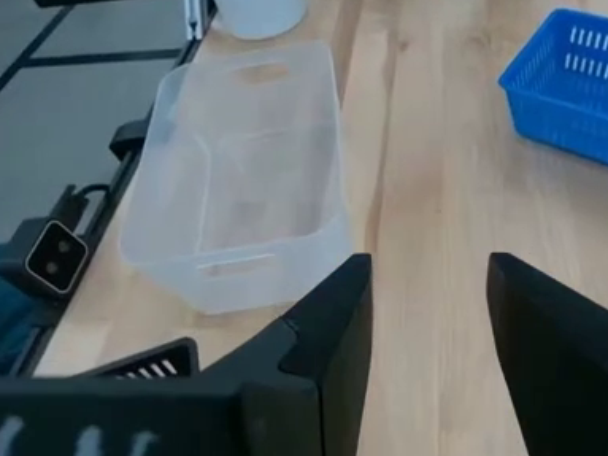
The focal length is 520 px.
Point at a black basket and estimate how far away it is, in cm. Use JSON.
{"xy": [164, 363], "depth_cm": 29.3}
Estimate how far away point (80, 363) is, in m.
0.348
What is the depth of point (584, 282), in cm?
33.1
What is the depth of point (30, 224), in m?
0.369
